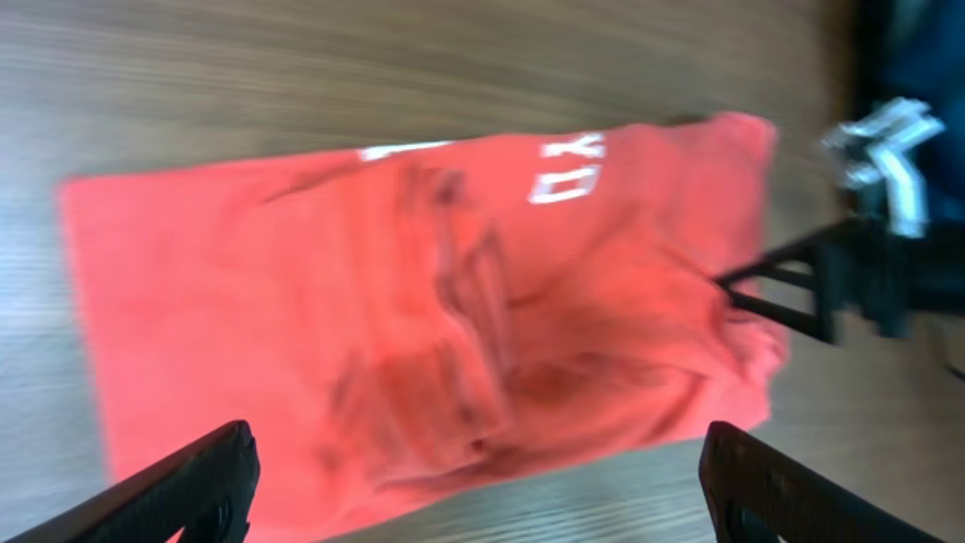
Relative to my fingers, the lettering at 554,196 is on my right.
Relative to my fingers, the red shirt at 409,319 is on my left.
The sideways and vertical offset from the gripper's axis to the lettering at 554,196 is 4.5cm to the right and 2.2cm down.
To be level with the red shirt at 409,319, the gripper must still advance 16.1cm.
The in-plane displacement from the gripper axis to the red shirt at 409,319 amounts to 4.0cm to the left and 7.0cm down.
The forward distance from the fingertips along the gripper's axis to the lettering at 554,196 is 23.1cm.
